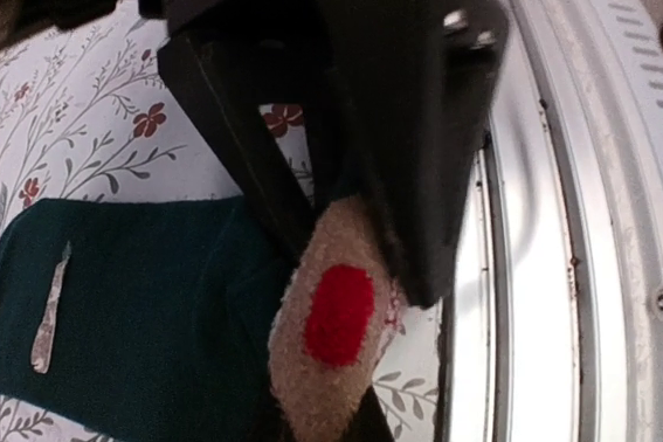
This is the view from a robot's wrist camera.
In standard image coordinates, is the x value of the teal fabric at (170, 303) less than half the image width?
Yes
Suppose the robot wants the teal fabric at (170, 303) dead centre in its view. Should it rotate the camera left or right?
Left
